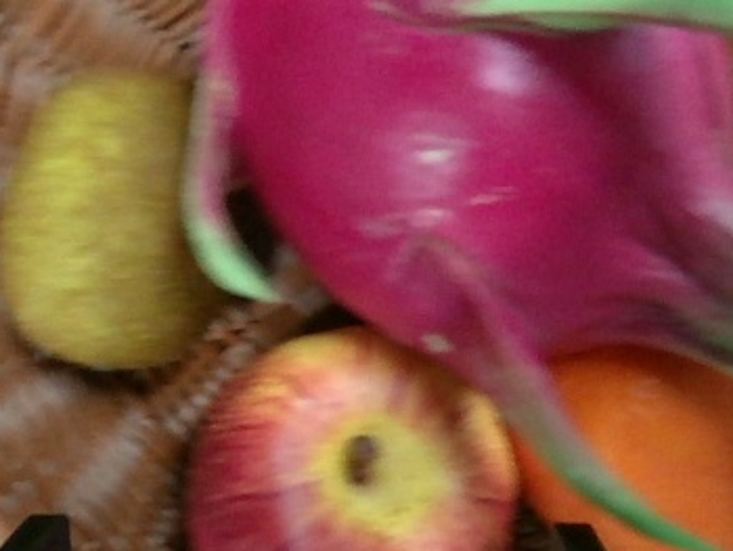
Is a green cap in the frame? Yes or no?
No
I want to know how far the orange fruit at (669, 455) is from the point at (558, 447). Round it.
5 centimetres
how far is it the point at (214, 443) to the point at (273, 183)
Round it.
6 centimetres
If you measured from the camera, how much farther would the point at (70, 47) be than the point at (223, 191)? Round it.
4 centimetres
apple visible? Yes or no?
Yes
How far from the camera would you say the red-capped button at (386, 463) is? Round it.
I can't answer that: there isn't a red-capped button in the photo.
